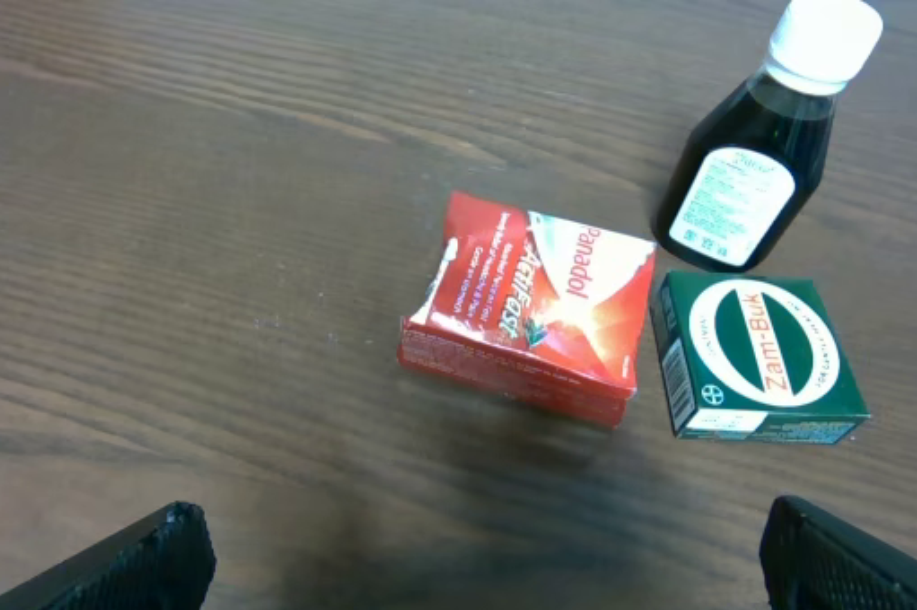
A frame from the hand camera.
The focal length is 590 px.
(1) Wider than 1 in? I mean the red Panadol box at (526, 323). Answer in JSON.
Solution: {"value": true}
